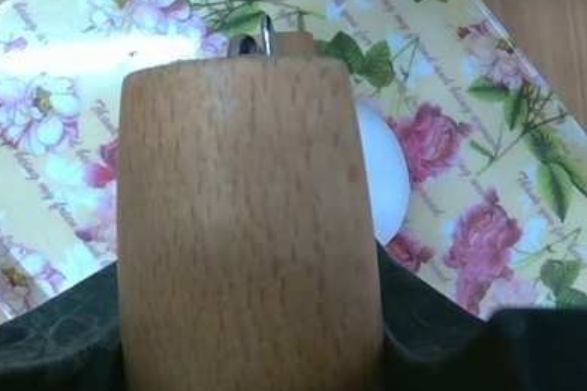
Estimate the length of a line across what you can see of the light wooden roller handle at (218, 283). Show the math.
True size ≈ 3.2 cm
Opposite edges: (120, 287), (378, 277)
Size in the image = √((378 - 120)² + (287 - 277)²) = 258 px
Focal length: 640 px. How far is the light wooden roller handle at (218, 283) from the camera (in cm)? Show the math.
Depth = focal length × true size / size in the image = 640 × 3.2 / 258 = 7.9 cm
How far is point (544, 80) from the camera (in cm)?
27.6
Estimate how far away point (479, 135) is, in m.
0.267
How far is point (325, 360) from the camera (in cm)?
7.4
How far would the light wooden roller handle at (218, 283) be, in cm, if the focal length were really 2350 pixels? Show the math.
Depth = focal length × true size / size in the image = 2350 × 3.2 / 258 = 29.1 cm
